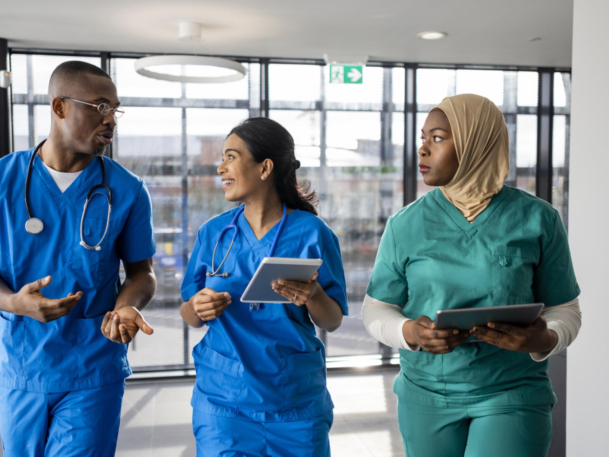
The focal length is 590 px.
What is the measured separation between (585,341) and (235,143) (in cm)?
164

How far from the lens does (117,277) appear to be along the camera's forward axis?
1917mm

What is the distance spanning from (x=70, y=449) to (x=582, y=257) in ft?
6.68

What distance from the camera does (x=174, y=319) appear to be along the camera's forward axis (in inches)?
201

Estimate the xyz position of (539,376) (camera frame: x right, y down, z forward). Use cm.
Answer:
(62, 39, 157)

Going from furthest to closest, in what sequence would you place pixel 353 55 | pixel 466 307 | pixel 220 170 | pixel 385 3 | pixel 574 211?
pixel 353 55 → pixel 385 3 → pixel 574 211 → pixel 220 170 → pixel 466 307

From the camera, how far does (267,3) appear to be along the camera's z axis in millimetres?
3532

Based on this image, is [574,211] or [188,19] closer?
[574,211]

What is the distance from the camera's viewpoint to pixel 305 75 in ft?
17.1

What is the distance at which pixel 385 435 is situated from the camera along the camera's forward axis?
3.76 metres

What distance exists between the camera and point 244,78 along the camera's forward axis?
509cm

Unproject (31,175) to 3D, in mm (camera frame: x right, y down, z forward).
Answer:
(-861, -167, 1843)

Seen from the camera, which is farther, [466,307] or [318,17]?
[318,17]

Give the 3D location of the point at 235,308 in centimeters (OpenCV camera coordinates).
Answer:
(-21, 24, 177)

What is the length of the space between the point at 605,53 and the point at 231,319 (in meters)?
1.76

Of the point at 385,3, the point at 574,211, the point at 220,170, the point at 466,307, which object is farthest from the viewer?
the point at 385,3

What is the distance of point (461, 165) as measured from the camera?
1.57 metres

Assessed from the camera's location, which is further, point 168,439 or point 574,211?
point 168,439

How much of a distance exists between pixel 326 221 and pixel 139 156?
1.74m

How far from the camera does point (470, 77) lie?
5440mm

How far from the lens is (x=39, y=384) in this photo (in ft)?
5.68

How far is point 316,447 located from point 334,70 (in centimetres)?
395

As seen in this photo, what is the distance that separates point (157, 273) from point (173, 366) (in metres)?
0.82
